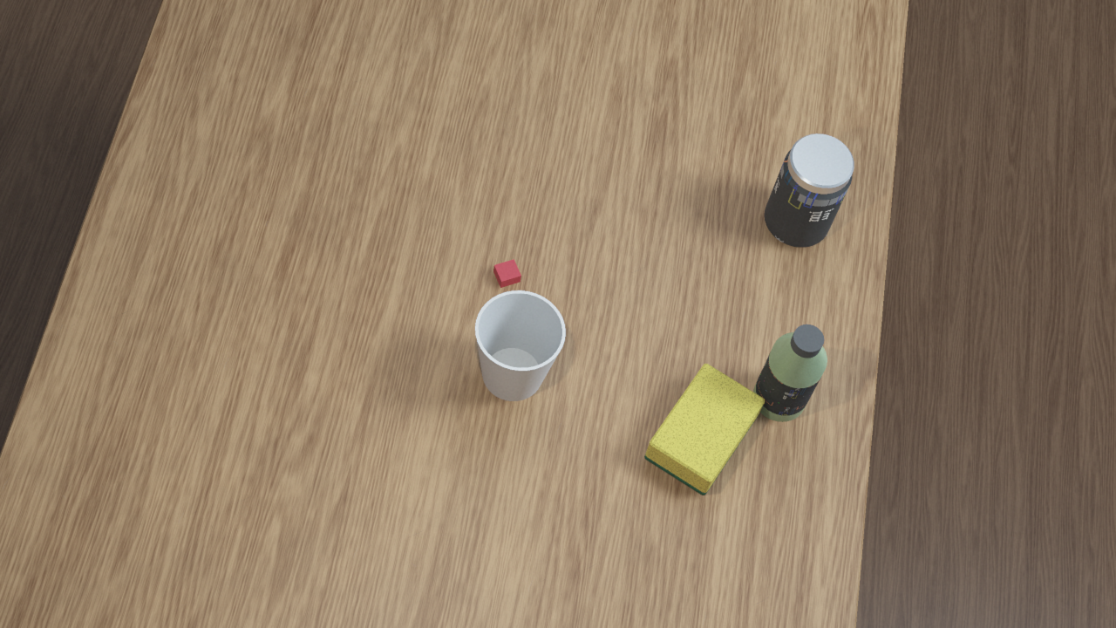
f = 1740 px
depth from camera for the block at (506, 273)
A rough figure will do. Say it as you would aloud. one hundred eighty centimetres
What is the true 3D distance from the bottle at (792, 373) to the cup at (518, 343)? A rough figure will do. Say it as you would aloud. twenty-eight centimetres
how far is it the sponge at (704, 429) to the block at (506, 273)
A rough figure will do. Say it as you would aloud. twenty-seven centimetres
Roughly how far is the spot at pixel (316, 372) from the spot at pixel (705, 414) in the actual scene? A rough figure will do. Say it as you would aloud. thirty-nine centimetres
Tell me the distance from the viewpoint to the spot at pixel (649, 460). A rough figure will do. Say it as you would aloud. one hundred seventy-two centimetres
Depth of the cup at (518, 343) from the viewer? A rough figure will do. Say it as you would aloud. one hundred seventy-six centimetres
